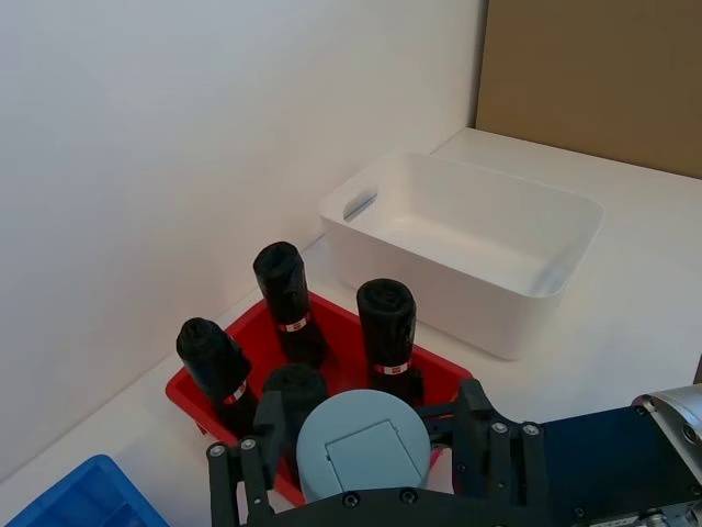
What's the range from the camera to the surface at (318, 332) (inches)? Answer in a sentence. From the look of it, the surface at (318, 332) is 18.3 inches from the camera.
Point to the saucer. This photo doesn't show any saucer.
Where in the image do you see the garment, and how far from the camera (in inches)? I can't tell, because I don't see any garment.
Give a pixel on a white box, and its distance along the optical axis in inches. (482, 317), 17.8 inches
